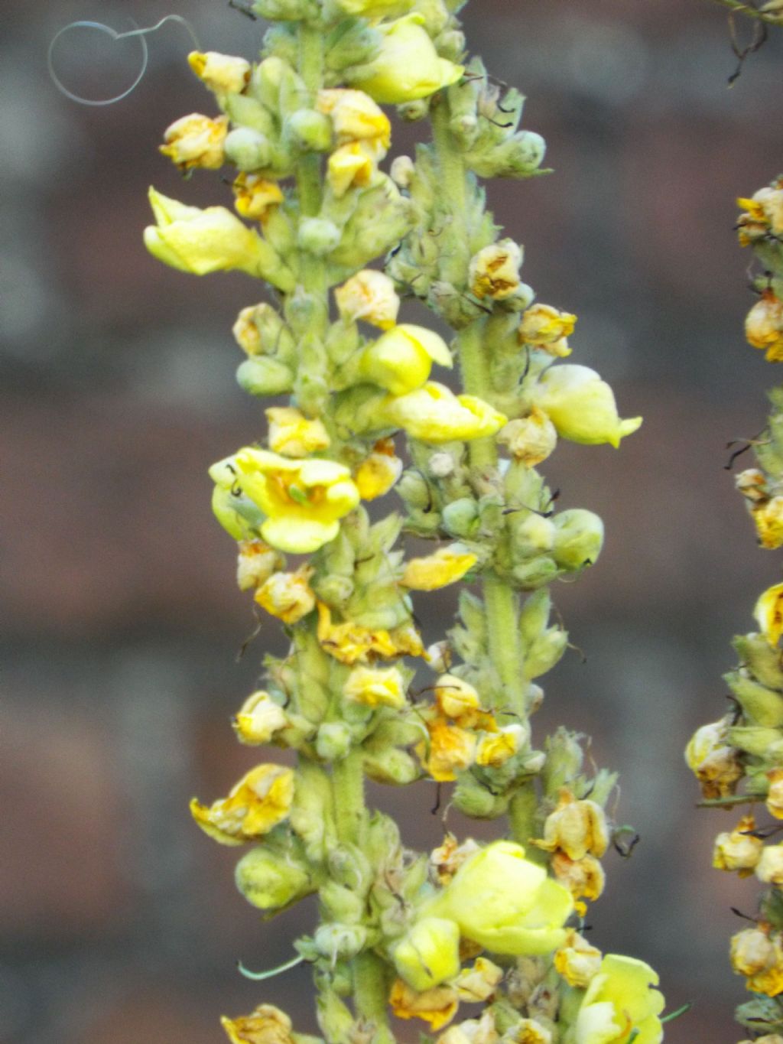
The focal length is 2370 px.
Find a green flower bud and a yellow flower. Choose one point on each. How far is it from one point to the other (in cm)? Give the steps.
Green flower bud: pixel (271, 878), depth: about 36.3 cm
Yellow flower: pixel (505, 902), depth: about 36.5 cm
Difference across the image: about 3.6 cm
Depth difference = 36.5 - 36.3 = 0.2 cm
Straight-line distance = sqrt(difference across the image^2 + depth difference^2) = sqrt(3.6^2 + 0.2^2) = 3.6 cm
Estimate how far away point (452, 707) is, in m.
0.375
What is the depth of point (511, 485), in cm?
40.3
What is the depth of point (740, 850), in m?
0.402
